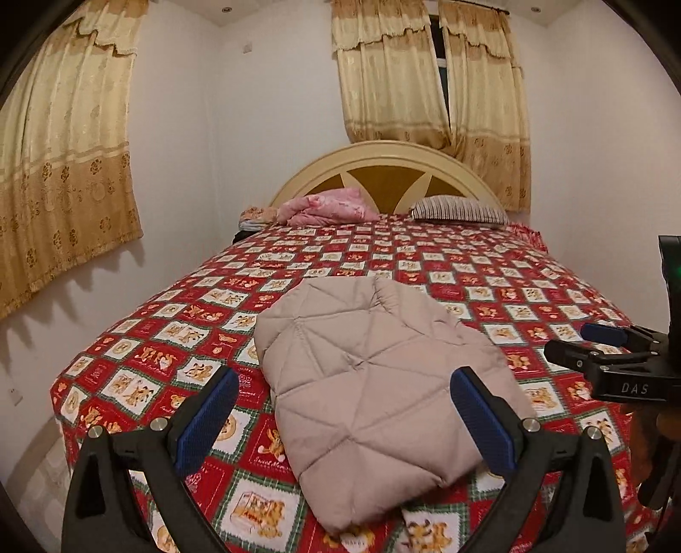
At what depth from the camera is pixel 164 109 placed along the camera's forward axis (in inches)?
42.85

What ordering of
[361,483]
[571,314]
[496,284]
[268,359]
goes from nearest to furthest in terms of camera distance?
1. [361,483]
2. [268,359]
3. [571,314]
4. [496,284]

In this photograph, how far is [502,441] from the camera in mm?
62

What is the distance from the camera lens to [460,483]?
0.662 ft

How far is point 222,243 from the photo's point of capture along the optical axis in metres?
2.017

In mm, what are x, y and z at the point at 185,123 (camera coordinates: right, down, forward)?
(-1139, -1195, 1324)

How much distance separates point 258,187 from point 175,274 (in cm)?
87.4

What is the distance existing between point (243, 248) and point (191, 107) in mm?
1352

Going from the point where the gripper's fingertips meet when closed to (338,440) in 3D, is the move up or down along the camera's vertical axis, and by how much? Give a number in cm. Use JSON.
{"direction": "down", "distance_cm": 8.2}

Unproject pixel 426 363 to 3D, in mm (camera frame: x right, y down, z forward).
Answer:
(77, 69, 241)

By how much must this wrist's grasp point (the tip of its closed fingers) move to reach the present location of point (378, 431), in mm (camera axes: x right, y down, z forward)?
(25, 73, 54)

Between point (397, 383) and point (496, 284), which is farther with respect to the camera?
point (496, 284)

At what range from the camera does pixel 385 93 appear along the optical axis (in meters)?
1.389

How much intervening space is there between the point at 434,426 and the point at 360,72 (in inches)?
78.20

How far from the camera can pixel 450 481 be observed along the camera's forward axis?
0.166m

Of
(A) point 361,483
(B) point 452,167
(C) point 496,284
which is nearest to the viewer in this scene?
(A) point 361,483

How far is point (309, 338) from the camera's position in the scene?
11.30 inches

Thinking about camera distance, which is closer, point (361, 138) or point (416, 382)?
point (416, 382)

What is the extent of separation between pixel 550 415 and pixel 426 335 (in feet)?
0.753

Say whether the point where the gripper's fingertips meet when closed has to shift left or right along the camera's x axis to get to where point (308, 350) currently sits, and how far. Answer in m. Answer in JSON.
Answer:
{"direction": "left", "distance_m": 0.040}

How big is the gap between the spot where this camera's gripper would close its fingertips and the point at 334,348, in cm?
14.4

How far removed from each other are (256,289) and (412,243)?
0.649 m

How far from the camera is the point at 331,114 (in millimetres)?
1516

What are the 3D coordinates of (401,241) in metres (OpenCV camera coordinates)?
(0.229, -0.212, 1.068)

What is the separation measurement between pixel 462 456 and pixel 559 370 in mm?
318

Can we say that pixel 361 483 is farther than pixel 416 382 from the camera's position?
No

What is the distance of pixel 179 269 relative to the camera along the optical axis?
1544 mm
